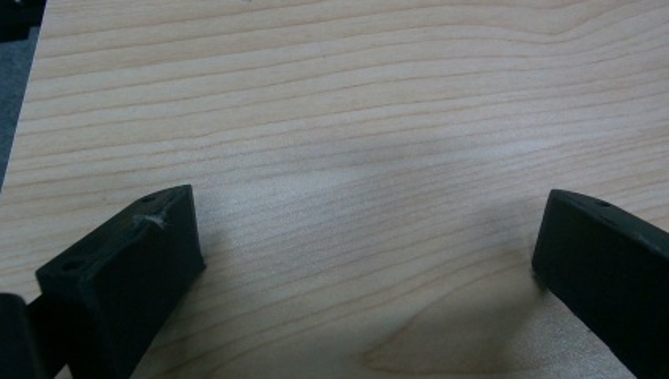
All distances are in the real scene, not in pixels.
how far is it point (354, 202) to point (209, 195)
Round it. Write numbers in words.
Five centimetres

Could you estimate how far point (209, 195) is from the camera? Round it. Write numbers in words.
Eleven centimetres

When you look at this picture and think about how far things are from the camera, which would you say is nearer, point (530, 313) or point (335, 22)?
Point (530, 313)

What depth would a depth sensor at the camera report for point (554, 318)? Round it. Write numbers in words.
Nine centimetres

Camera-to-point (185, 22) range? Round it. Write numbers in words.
Fourteen centimetres

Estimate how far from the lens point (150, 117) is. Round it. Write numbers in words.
Twelve centimetres

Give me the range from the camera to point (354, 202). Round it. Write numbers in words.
Eleven centimetres

